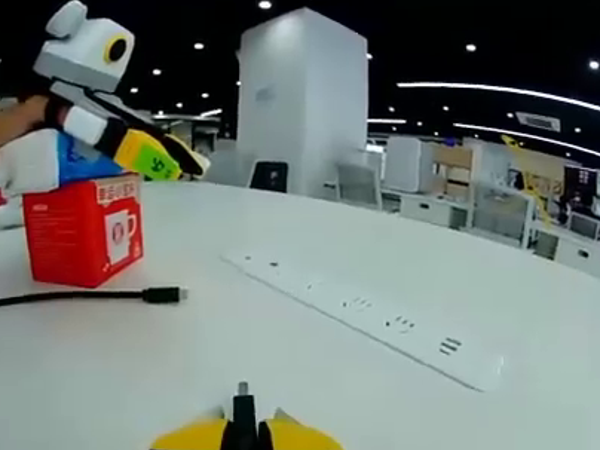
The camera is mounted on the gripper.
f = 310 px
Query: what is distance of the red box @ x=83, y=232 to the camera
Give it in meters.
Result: Approximately 0.214 meters.
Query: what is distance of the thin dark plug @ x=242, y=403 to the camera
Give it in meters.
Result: Approximately 0.106 meters.
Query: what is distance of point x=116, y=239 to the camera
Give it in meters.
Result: Approximately 0.258 meters.
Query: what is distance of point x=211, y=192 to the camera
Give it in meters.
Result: Approximately 1.016 meters.
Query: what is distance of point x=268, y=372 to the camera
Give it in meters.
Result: Approximately 0.153 meters.
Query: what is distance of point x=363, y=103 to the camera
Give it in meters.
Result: Approximately 3.048 meters.
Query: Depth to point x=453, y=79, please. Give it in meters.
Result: Approximately 3.991 meters.
